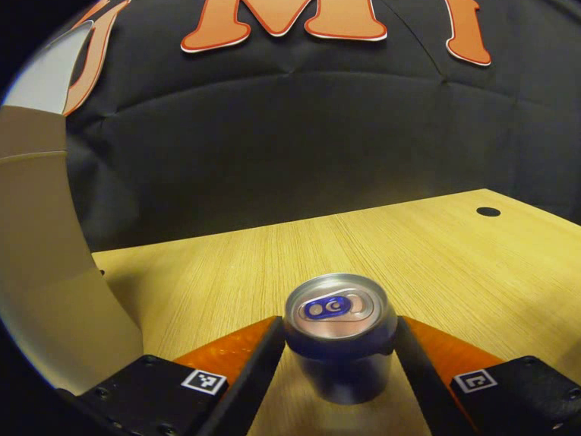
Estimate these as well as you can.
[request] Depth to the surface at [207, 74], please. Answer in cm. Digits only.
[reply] 35.2
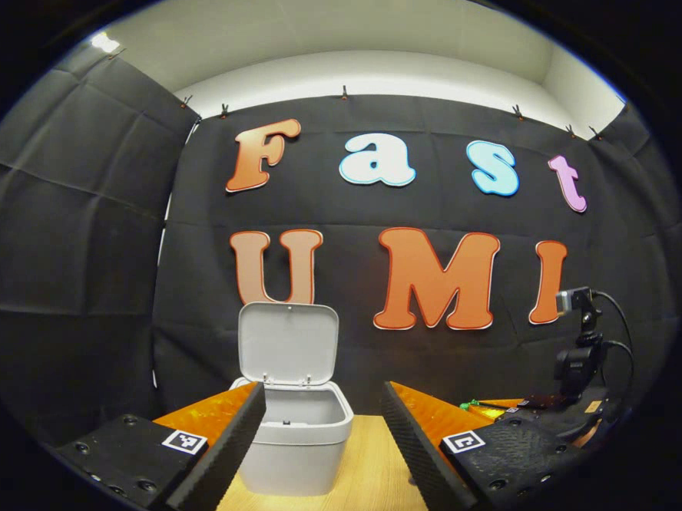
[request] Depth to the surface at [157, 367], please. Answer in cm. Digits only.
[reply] 67.8
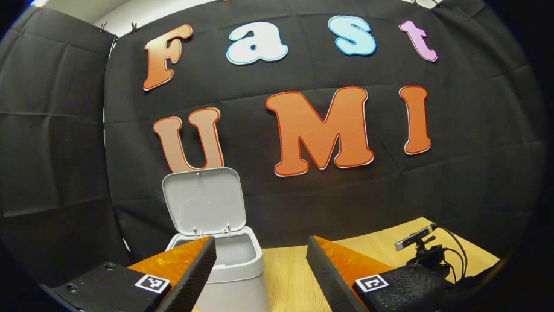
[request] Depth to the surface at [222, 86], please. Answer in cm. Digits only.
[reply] 69.4
